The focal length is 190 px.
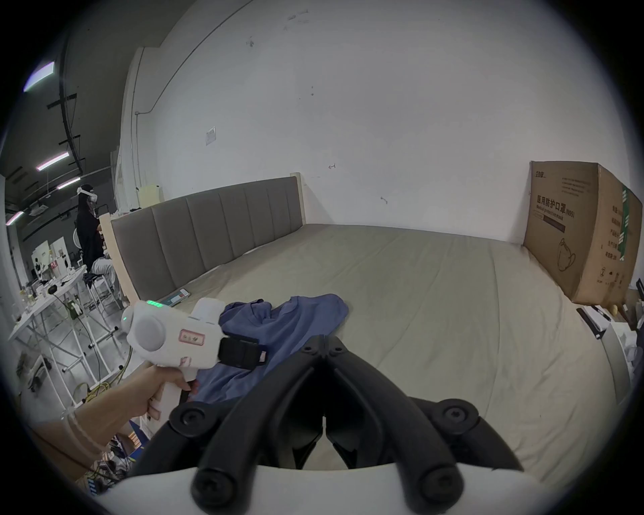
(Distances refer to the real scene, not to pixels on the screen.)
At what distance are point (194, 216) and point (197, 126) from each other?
6.341ft

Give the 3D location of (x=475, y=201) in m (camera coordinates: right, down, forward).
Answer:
(0.852, -0.314, 0.807)

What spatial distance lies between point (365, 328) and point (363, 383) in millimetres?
360

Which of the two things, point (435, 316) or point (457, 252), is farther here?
point (457, 252)

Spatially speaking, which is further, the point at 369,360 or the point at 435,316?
the point at 435,316

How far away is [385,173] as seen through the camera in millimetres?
1009

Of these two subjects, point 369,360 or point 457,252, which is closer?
point 369,360

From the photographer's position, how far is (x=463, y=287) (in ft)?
1.550

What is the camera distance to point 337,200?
1229mm

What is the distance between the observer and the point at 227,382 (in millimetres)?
282

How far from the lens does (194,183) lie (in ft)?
6.589

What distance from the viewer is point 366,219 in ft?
3.891

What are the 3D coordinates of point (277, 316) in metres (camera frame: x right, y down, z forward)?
(-0.111, 0.147, 0.454)

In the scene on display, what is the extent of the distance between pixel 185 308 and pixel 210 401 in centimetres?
36.7

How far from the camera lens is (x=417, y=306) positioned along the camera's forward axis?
17.22 inches

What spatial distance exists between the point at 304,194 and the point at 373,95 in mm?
826

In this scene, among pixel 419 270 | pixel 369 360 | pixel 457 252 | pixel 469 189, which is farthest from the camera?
pixel 469 189

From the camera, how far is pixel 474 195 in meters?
0.798

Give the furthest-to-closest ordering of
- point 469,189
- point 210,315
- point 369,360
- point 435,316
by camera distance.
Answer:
point 469,189 → point 435,316 → point 369,360 → point 210,315

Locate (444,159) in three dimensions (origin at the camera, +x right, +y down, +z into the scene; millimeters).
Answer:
(669, -533, 808)

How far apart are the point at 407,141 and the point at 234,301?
44.41 inches

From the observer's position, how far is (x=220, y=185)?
175.3cm

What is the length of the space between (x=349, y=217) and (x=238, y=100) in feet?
4.865
